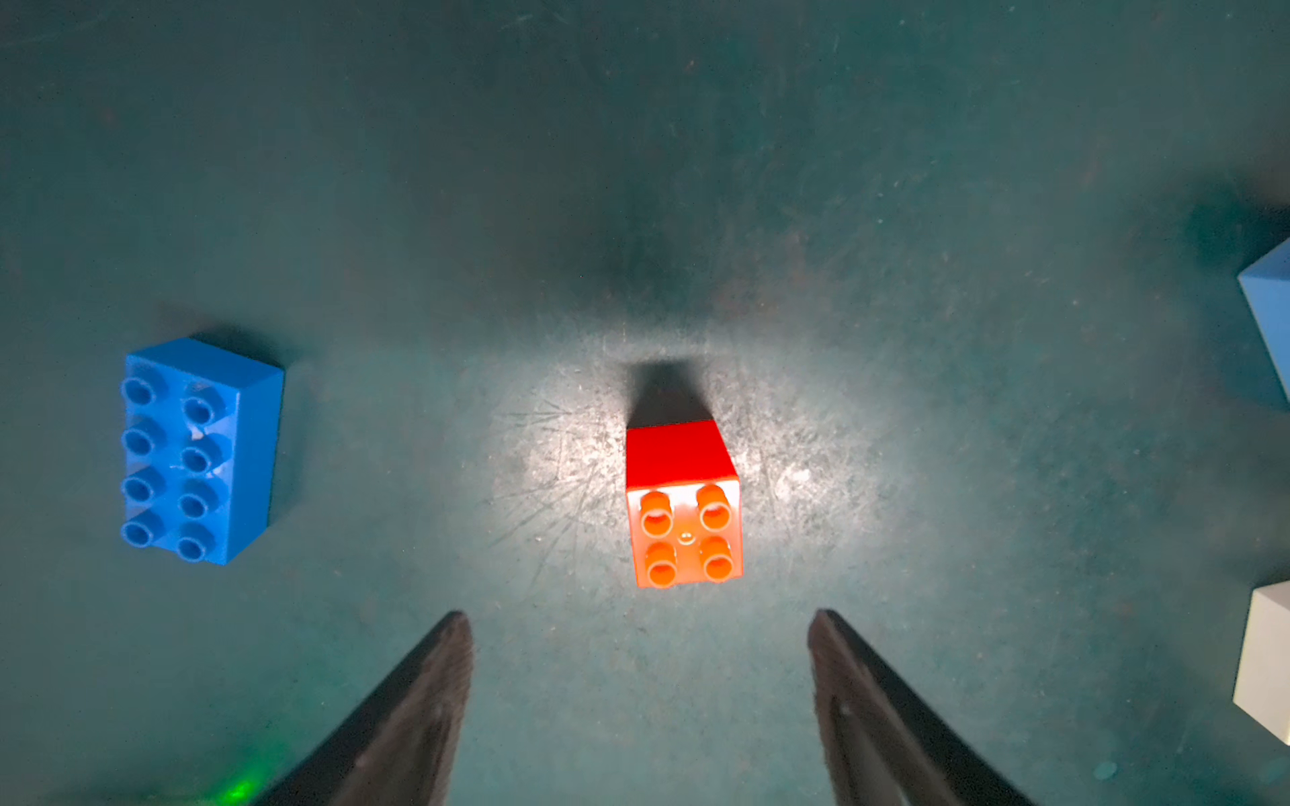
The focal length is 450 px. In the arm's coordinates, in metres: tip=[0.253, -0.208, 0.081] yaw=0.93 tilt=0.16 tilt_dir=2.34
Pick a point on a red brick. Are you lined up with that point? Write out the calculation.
Red brick: pixel (681, 513)
Going straight down, the gripper lands at: (637, 546)
Error right in the image ≈ 0.012 m
Error up in the image ≈ 0.009 m
Image right, in the arm's axes = (cos(yaw), sin(yaw)) = (cos(0.93), sin(0.93)) = (0.598, 0.802)
Image up, in the arm's axes = (-sin(yaw), cos(yaw)) = (-0.802, 0.598)
Move = error right × image right + error up × image up = 0.012 × (0.598, 0.802) + 0.009 × (-0.802, 0.598) = (0.000, 0.015) m
Target = tip + move = (0.253, -0.208) + (0.000, 0.015) = (0.253, -0.193) m
Distance to move = √(0.000² + 0.015²) = 0.015 m
Lined up (within 0.02 m)? 0.015 < 0.02, so yes
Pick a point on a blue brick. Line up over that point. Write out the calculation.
Blue brick: pixel (197, 453)
Going straight down, the gripper lands at: (637, 546)
Error right in the image ≈ -0.137 m
Error up in the image ≈ 0.018 m
Image right, in the arm's axes = (cos(yaw), sin(yaw)) = (cos(0.93), sin(0.93)) = (0.598, 0.802)
Image up, in the arm's axes = (-sin(yaw), cos(yaw)) = (-0.802, 0.598)
Move = error right × image right + error up × image up = -0.137 × (0.598, 0.802) + 0.018 × (-0.802, 0.598) = (-0.096, -0.099) m
Target = tip + move = (0.253, -0.208) + (-0.096, -0.099) = (0.157, -0.307) m
Distance to move = √((-0.096)² + (-0.099)²) = 0.138 m
Lined up already (within 0.02 m)? 0.138 ≥ 0.02, so no
